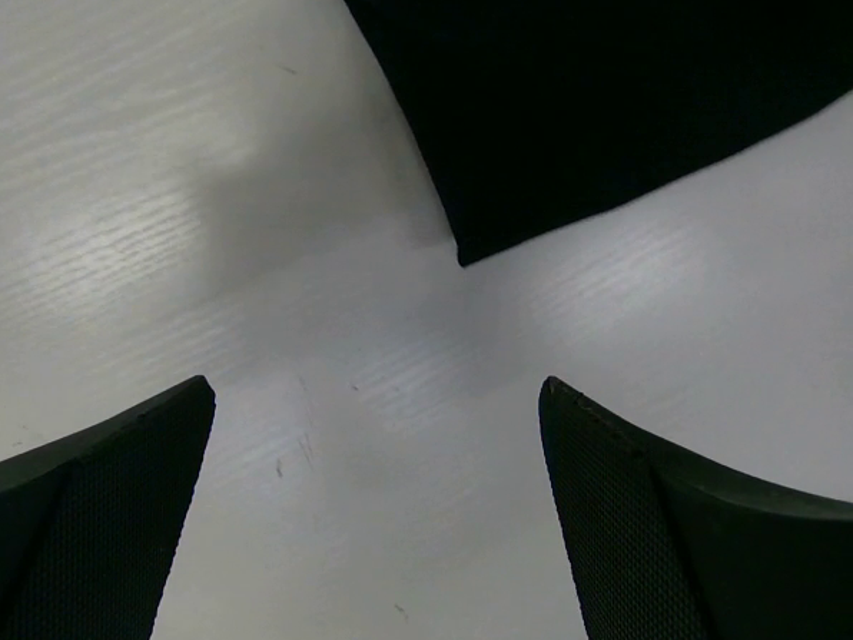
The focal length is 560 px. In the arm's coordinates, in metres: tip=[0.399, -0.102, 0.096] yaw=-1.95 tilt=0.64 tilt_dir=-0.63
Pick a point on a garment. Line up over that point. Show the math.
Garment: pixel (558, 98)
Going straight down, the gripper lands at: (345, 308)
Error right in the image ≈ 0.080 m
Error up in the image ≈ 0.080 m
Image right, in the arm's axes = (cos(yaw), sin(yaw)) = (cos(-1.95), sin(-1.95)) = (-0.370, -0.929)
Image up, in the arm's axes = (-sin(yaw), cos(yaw)) = (0.929, -0.370)
Move = error right * image right + error up * image up = 0.080 * (-0.370, -0.929) + 0.080 * (0.929, -0.370) = (0.045, -0.104) m
Target = tip + move = (0.399, -0.102) + (0.045, -0.104) = (0.444, -0.206) m
Length of the move = sqrt(0.045^2 + (-0.104)^2) = 0.113 m
Lined up before the move (within 0.02 m)? 0.113 >= 0.02, so no
